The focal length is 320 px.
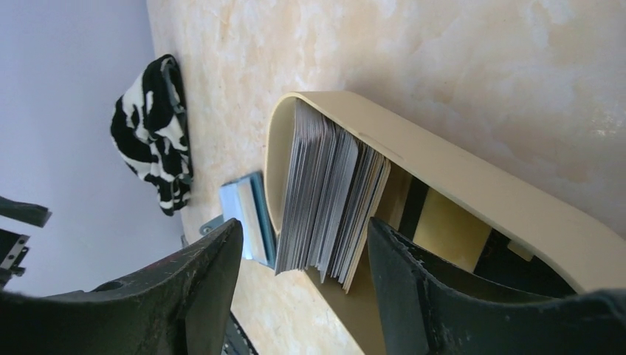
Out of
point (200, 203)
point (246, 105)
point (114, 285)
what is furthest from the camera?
point (200, 203)

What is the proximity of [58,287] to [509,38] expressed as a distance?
1082 mm

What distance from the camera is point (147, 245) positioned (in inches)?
36.59

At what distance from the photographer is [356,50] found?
0.601ft

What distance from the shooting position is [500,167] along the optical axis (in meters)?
0.125

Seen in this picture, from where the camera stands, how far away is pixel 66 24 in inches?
29.44

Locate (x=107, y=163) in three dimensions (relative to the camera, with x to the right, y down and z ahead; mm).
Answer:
(-547, -44, 840)

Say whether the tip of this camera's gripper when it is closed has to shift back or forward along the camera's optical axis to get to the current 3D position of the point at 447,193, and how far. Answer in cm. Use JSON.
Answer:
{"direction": "back", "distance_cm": 5.2}

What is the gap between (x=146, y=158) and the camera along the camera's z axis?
70.1cm

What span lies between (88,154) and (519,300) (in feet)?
3.212

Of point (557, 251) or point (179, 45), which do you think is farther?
point (179, 45)

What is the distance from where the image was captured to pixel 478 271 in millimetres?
131

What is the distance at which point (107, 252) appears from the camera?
34.52 inches

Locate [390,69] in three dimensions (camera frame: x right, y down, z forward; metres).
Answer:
(0.040, -0.057, 0.164)

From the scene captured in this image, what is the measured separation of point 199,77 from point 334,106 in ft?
1.295

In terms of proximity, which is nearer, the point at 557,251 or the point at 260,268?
the point at 557,251

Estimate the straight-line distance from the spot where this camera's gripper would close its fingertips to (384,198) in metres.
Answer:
0.047

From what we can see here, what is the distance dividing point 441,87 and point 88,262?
1.013 meters

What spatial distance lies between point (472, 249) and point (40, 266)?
1.030 meters

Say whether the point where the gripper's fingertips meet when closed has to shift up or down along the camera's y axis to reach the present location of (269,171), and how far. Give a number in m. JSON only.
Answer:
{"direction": "up", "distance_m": 0.026}

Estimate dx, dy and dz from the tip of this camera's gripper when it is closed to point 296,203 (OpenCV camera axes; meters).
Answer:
(-0.004, -0.009, 0.008)

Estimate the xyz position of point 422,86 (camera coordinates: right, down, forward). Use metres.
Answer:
(0.051, -0.044, 0.150)

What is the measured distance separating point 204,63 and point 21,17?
1.943 feet

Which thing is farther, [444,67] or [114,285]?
[444,67]

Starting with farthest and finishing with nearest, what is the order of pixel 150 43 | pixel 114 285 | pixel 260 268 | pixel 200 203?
pixel 150 43, pixel 200 203, pixel 260 268, pixel 114 285

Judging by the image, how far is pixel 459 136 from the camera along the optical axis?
13.8 centimetres

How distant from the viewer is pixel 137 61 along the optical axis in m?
0.836
